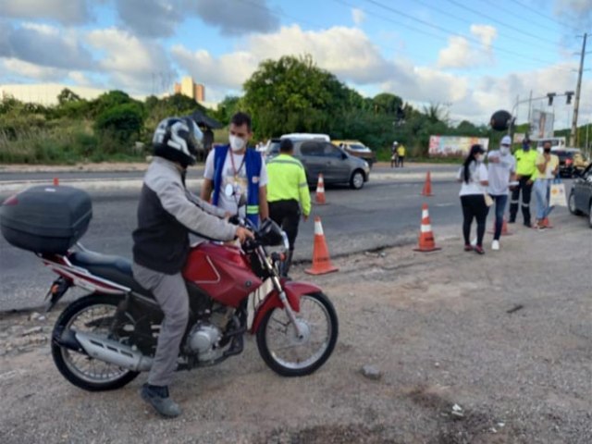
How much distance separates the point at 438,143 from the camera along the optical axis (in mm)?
54094

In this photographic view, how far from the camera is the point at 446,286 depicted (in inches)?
259

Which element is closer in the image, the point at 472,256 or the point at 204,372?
the point at 204,372

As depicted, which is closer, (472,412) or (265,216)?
(472,412)

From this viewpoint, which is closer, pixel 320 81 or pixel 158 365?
pixel 158 365

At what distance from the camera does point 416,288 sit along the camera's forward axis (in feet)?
21.2

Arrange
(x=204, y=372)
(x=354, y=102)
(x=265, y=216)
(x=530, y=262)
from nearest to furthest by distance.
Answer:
(x=204, y=372) → (x=265, y=216) → (x=530, y=262) → (x=354, y=102)

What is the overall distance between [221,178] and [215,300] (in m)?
1.40

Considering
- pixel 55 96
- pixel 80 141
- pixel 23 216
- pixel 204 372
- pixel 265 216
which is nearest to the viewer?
pixel 23 216

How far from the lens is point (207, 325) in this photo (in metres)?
3.59

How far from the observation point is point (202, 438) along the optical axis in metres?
3.13

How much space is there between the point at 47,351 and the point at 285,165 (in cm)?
313

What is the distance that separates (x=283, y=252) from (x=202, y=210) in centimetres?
93

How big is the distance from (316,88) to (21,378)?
39805 mm

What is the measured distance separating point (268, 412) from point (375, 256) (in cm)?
512

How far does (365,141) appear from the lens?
49.4 m

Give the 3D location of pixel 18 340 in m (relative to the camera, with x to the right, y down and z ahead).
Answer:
(-2.49, 1.07, 4.62)

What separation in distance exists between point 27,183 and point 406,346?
48.6 feet

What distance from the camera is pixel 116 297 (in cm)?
354

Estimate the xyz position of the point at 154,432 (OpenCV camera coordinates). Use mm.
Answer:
(-872, 1301, 3184)

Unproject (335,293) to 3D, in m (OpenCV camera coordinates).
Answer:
(0.47, 0.85, 6.10)

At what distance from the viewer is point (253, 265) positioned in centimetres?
386

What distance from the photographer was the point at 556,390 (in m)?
3.82
